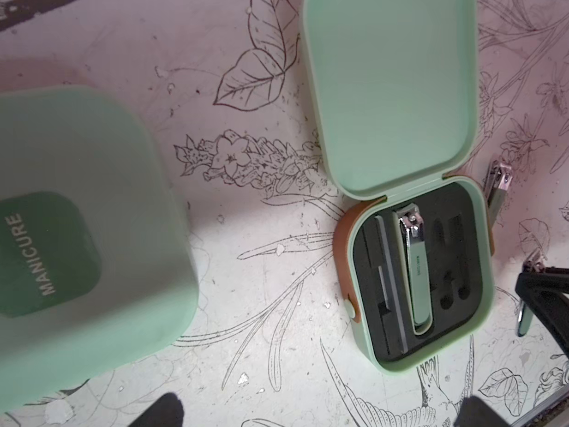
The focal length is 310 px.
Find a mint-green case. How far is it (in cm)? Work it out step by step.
Location: (47, 280)
Edges: (15, 93), (52, 392)
Size in the image = √((52 - 15)² + (392 - 93)²) = 301 px
True size ≈ 10.8 cm
Depth = focal length · true size / size in the image = 310 · 10.8 / 301 = 11.1 cm
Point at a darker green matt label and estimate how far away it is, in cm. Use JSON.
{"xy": [22, 245], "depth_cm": 11.6}
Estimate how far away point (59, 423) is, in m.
0.15
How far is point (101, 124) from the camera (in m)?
0.12
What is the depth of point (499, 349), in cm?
26.5
